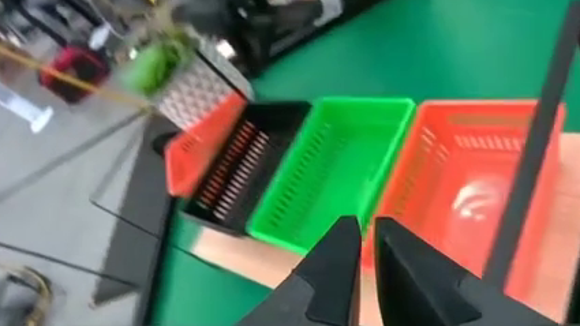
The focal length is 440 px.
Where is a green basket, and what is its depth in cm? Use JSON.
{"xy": [330, 176], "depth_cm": 45.9}
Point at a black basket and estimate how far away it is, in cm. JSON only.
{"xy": [242, 168], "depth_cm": 53.7}
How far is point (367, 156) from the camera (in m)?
0.44
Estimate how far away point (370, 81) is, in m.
0.61
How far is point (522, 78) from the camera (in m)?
0.47
